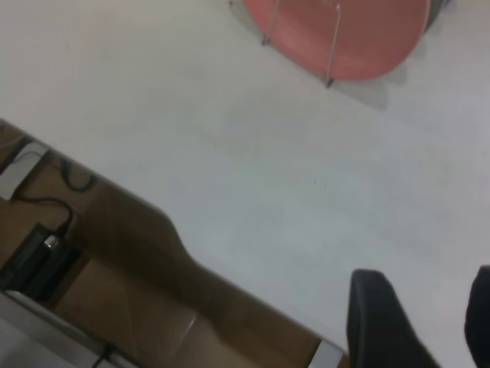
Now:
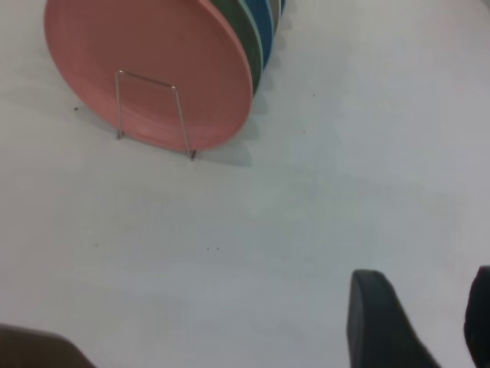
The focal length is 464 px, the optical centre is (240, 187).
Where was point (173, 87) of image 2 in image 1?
[338, 5]
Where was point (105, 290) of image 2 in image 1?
[211, 186]
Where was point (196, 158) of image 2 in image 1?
[332, 86]
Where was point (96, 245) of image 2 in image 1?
[214, 143]
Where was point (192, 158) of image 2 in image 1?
[328, 85]
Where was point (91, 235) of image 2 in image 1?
[212, 132]
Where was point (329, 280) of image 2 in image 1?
[427, 253]
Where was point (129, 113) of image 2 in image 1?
[281, 21]
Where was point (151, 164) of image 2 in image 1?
[286, 80]
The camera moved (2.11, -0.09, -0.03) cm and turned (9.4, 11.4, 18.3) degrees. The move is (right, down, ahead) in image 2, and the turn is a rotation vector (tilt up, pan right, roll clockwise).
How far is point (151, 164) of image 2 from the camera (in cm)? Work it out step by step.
Match in image 1: (286, 80)
Lens distortion: small
Without the rotation = (286, 80) rotated by (-9.4, -11.4, -18.3) degrees = (171, 162)
Shift in x = 171 - 151 = 20 px
Pixels from centre = 171 - 240 = -69 px
Depth = (focal length * move right - pixels from centre * move ahead) / shift = (464 * 2.11 - (-69) * (-0.03)) / 20 = (979.04 - 2.07) / 20 = 976.97 / 20 = 48.8 cm
